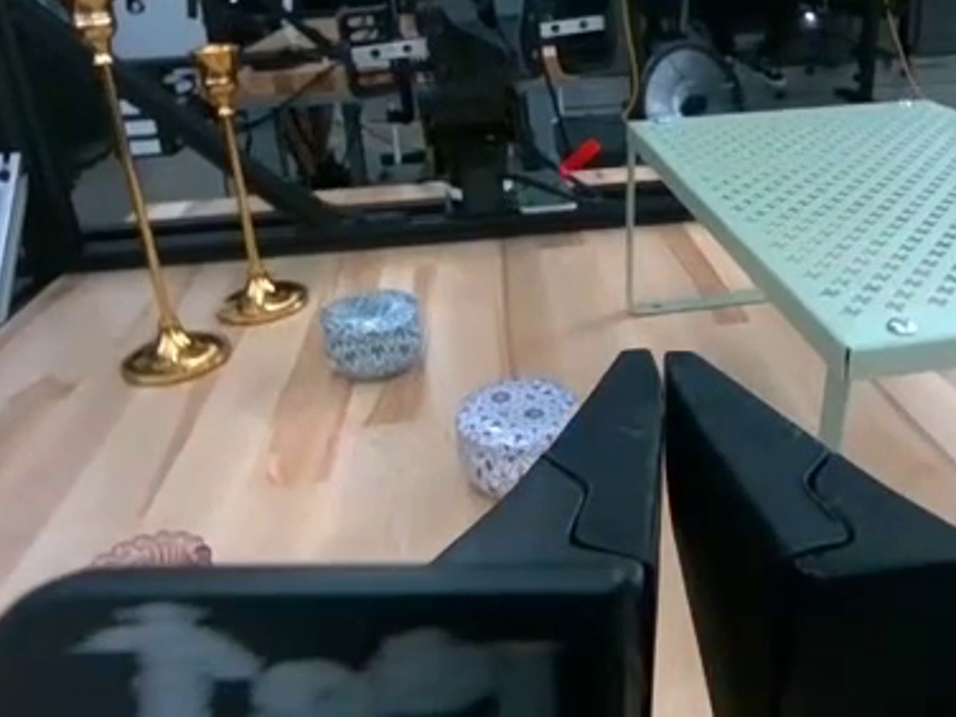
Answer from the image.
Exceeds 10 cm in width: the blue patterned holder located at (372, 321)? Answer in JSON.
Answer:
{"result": false}
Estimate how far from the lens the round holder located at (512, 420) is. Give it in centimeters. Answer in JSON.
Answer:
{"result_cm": 40.1}
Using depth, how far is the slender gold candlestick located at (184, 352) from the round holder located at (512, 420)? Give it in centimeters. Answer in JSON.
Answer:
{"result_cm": 27.3}
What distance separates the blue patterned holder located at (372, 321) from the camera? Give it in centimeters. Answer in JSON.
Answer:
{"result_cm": 50.8}
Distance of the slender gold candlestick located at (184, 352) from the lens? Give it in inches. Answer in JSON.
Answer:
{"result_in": 21.4}
